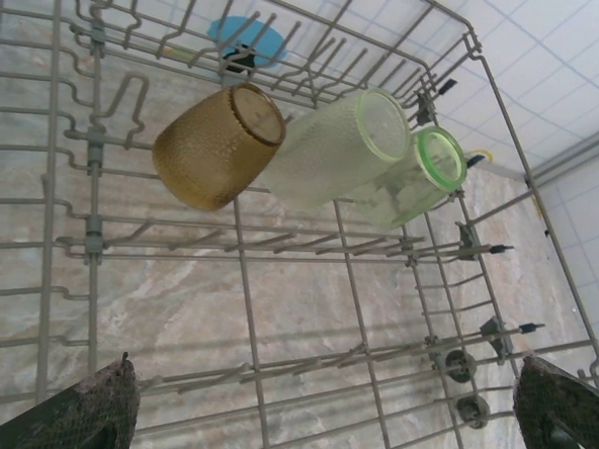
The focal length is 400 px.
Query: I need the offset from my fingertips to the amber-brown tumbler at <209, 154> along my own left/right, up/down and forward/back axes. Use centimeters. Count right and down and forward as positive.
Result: -7.8, -0.4, +19.5
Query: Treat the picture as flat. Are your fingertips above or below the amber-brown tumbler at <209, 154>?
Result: below
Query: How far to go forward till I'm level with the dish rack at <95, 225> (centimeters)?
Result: 18.1
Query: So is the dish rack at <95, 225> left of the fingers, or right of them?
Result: left
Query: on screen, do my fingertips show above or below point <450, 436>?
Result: above
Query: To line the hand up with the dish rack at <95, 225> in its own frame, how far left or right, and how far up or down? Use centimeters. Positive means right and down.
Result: -16.1, +4.2
